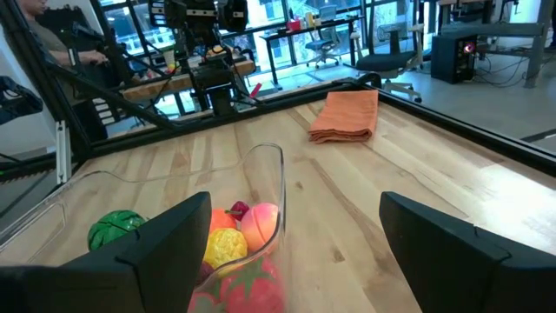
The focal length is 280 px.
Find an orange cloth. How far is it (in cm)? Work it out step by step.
Position in the image: (344, 123)
Edges: (317, 117), (377, 115)
Size in the image = sqrt((377 - 317)^2 + (117 - 115)^2) = 60 px
Real size ≈ 12.1 cm
Distance from the camera = focal length * real size / size in the image = 280 * 12.1 / 60 = 56.5 cm
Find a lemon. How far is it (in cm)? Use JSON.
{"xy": [227, 243], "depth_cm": 26.9}
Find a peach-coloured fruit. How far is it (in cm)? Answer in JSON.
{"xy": [259, 218], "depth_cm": 29.8}
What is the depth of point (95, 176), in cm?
59.8
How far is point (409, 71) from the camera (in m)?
3.981
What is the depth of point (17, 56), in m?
0.597
